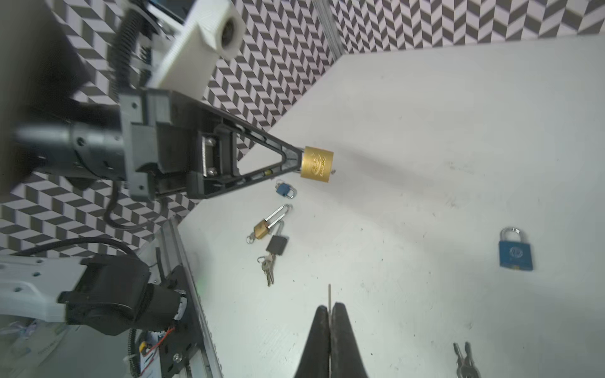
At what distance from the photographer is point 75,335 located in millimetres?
479

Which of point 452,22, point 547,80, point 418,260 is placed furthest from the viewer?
point 452,22

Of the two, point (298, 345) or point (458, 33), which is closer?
point (298, 345)

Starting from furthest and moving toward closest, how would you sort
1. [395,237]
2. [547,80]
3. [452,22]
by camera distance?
[452,22] > [547,80] > [395,237]

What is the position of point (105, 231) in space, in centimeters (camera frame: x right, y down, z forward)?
(-55.1, 7.3, 52.6)

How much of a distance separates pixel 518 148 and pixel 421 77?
25.4 centimetres

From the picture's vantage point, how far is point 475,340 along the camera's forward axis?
0.648ft

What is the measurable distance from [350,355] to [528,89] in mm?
439

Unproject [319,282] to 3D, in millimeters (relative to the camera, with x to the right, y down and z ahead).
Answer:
(-9, 109, 299)

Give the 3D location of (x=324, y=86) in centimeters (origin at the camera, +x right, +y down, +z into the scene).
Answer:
(0.0, -32.3, 63.2)

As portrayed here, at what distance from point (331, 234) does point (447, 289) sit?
165 millimetres

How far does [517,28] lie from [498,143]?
27.5cm

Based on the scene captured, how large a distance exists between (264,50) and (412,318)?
0.709 m

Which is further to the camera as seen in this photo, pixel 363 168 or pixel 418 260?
pixel 363 168

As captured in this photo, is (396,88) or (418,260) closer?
(418,260)

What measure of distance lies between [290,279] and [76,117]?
0.886ft

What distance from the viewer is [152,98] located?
12.3 centimetres

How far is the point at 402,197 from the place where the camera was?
0.313 meters

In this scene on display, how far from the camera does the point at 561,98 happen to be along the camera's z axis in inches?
11.34

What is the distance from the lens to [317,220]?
1.186 feet

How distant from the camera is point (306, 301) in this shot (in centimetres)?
29.1

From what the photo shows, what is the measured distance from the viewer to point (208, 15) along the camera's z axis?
5.66 inches

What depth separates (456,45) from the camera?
48.1cm
